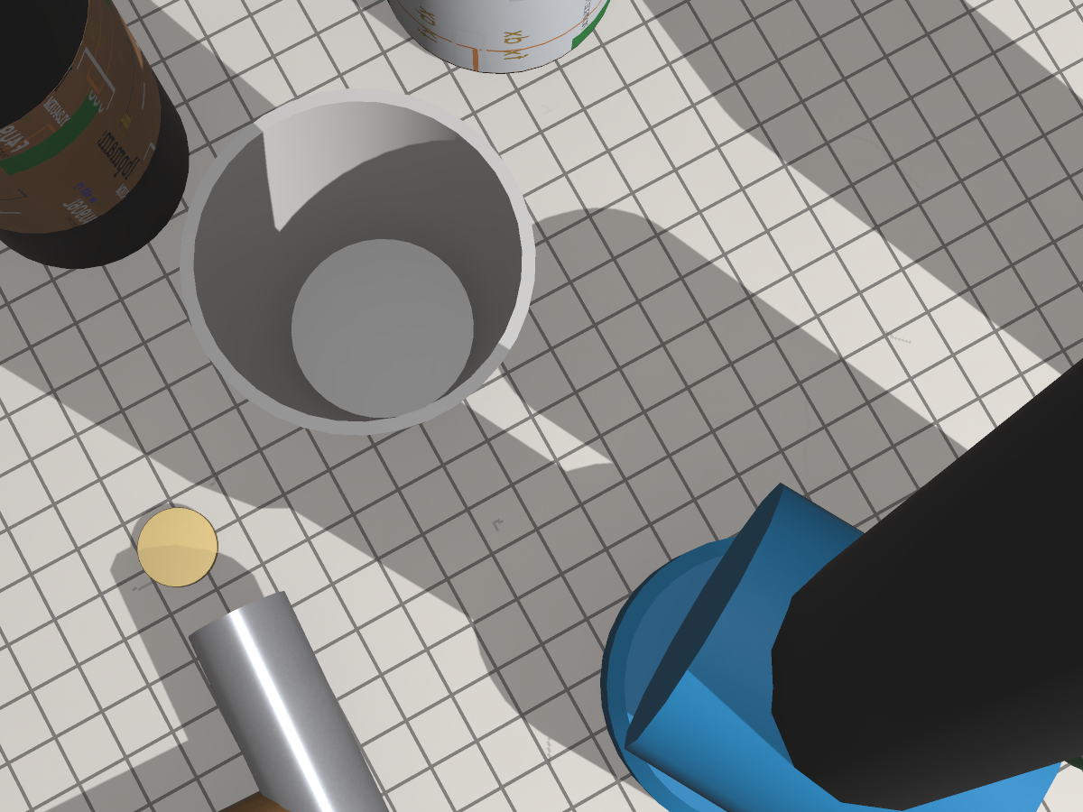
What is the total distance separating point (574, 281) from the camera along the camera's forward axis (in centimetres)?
45.9

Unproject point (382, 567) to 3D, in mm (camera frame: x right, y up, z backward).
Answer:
(-42, -43, -446)

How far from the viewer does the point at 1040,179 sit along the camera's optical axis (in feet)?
1.529

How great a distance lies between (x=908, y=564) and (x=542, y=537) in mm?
233

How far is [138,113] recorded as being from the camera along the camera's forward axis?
15.66 inches

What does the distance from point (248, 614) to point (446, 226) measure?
0.110m

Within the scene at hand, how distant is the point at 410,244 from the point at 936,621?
26.6 cm

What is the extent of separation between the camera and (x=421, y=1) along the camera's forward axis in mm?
426

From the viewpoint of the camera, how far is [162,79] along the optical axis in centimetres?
46.3

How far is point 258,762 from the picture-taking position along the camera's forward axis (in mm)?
416

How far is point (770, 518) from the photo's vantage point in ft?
0.972

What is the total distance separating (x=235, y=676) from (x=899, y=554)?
0.232 metres

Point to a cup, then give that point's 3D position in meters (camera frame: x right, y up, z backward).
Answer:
(357,262), at (-0.049, 0.039, -0.454)

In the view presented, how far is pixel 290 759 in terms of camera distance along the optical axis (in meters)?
0.413

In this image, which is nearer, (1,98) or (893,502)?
(1,98)

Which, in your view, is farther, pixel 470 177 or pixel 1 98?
pixel 470 177

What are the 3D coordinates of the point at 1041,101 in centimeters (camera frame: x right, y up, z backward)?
(13.9, 8.5, -46.9)

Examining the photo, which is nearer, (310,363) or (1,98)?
(1,98)
